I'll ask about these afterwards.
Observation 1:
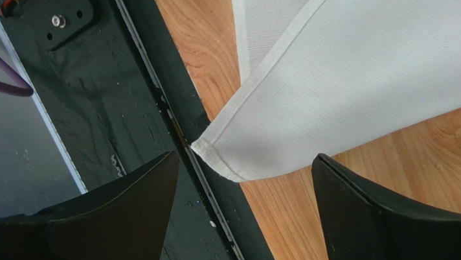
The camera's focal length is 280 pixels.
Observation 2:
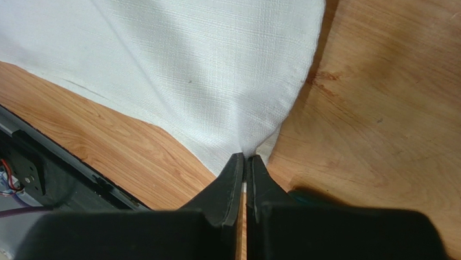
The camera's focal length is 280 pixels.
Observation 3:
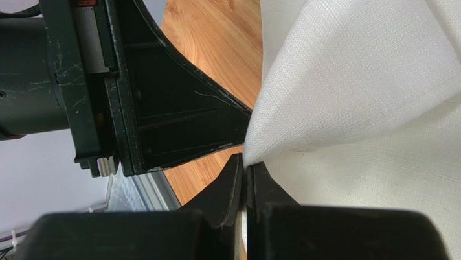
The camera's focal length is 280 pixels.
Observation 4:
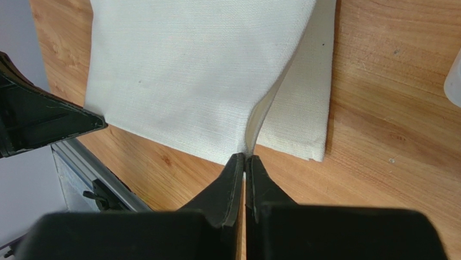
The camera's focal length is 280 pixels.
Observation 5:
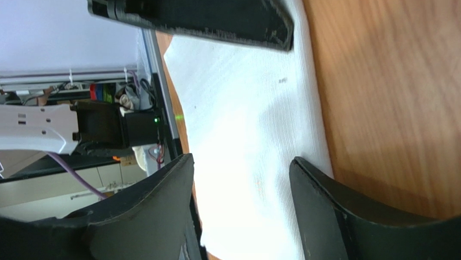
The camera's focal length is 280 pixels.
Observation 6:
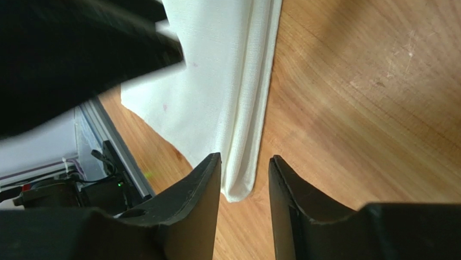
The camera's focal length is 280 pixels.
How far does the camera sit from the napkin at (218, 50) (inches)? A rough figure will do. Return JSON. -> {"value_in": 9}
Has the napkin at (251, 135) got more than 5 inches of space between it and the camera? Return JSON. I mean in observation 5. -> {"value": true}
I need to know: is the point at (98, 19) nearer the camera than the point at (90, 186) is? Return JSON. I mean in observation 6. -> {"value": true}
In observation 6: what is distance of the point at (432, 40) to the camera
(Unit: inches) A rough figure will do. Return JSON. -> {"value_in": 4}
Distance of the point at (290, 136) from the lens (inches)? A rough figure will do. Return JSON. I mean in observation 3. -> {"value_in": 5}
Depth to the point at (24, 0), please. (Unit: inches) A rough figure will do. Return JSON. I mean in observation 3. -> {"value_in": 13}
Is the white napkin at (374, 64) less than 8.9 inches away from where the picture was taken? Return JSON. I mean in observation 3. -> {"value": true}
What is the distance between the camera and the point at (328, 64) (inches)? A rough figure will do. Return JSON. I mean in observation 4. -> {"value_in": 7}
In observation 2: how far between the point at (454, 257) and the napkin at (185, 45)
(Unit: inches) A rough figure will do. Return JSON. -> {"value_in": 8}
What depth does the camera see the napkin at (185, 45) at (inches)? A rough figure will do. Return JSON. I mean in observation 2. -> {"value_in": 7}
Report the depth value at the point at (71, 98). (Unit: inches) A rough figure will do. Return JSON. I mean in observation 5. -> {"value_in": 33}
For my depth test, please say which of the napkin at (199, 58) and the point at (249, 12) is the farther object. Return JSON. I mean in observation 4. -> {"value": "napkin at (199, 58)"}
